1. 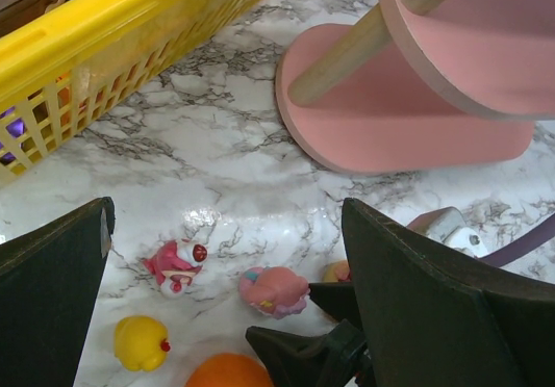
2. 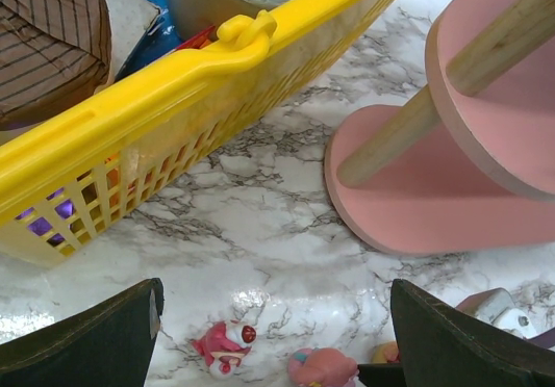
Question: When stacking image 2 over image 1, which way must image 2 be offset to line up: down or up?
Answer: up

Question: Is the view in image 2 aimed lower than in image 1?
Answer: no

